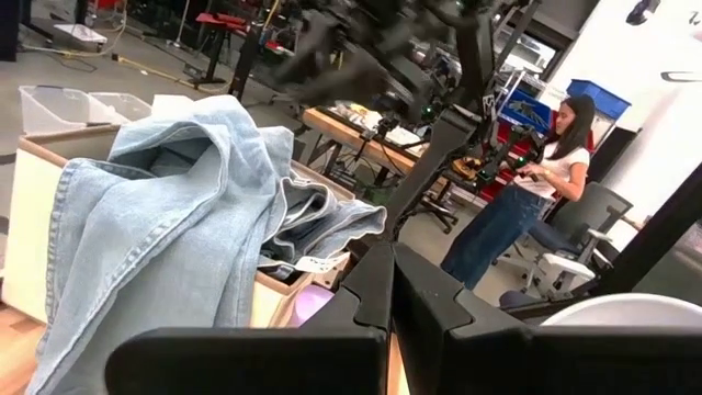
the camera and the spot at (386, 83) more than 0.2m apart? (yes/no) Yes
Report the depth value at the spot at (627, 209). 2.99m
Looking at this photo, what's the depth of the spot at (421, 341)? 0.07m
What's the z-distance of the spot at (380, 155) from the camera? 1.81m
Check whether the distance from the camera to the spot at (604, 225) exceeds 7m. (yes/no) No
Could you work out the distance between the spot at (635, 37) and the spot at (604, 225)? 2.09m
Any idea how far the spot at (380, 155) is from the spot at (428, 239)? 1.56m
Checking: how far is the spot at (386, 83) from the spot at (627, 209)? 3.51m
